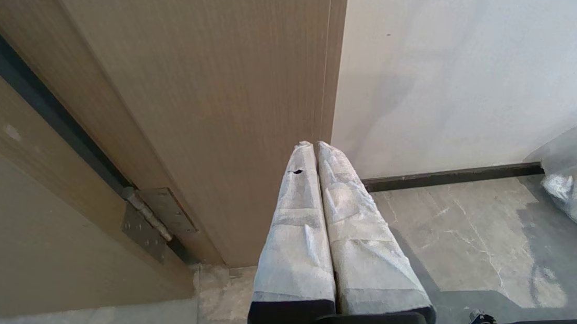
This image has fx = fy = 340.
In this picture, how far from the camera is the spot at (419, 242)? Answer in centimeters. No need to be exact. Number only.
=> 75
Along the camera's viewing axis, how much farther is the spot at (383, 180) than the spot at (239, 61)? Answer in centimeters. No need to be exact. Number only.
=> 52
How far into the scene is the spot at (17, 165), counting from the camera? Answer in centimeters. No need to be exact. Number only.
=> 27
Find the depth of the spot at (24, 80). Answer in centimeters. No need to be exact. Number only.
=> 29
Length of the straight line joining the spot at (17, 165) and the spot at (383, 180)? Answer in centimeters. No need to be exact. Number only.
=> 69
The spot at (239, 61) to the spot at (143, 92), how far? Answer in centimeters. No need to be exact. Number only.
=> 9
